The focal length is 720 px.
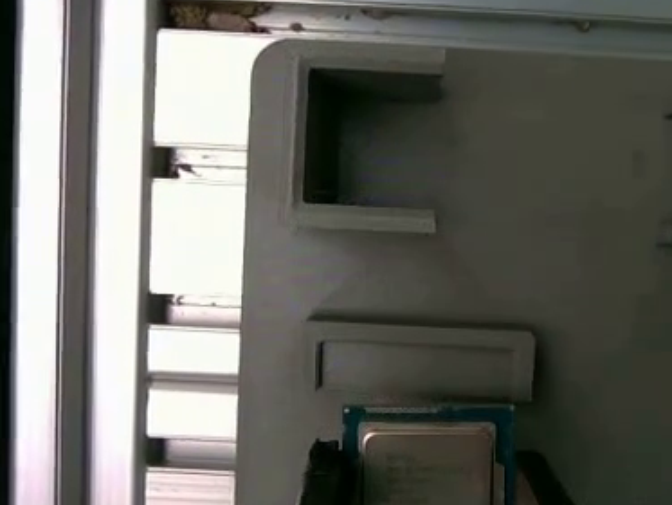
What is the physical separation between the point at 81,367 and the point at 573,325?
13.5 cm

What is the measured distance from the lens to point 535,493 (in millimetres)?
134

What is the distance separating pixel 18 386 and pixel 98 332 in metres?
0.03

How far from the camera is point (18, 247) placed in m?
0.20

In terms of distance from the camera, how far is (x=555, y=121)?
183 mm

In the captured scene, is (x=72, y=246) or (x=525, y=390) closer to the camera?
(x=525, y=390)

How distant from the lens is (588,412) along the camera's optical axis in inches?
7.34

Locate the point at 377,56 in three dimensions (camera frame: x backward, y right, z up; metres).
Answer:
(-0.148, 0.009, 0.041)

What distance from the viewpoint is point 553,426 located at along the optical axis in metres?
0.19

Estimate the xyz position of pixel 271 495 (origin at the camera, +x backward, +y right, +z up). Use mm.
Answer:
(-193, -17, -65)

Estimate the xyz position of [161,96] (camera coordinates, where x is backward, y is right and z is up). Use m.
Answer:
(-0.198, -0.047, 0.042)

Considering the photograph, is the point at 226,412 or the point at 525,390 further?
the point at 226,412

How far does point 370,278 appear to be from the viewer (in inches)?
7.43

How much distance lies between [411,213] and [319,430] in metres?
0.07

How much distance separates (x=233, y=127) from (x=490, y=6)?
0.252 ft

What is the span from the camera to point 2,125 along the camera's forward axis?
1.05 m

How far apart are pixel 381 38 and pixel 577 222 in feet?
0.24

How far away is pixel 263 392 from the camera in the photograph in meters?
0.19

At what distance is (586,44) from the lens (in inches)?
7.46

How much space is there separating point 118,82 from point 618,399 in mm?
160
